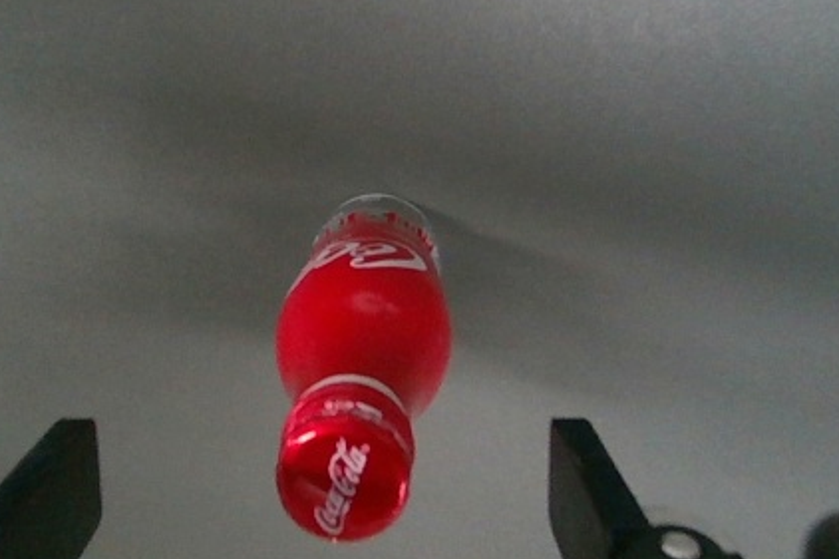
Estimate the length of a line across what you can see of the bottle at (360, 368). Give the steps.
Physical size ≈ 4.5 cm
Opposite edges: (279, 368), (444, 368)
Size in the image = 444 - 279 = 165 px
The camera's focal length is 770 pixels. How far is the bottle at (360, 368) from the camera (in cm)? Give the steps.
Depth = focal length × physical size / size in the image = 770 × 4.5 / 165 = 21.0 cm
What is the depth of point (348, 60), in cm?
31.9
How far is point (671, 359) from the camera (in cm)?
33.0
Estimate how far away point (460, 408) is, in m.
0.337
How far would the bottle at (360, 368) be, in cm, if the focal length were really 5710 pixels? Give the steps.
Depth = focal length × physical size / size in the image = 5710 × 4.5 / 165 = 155.7 cm
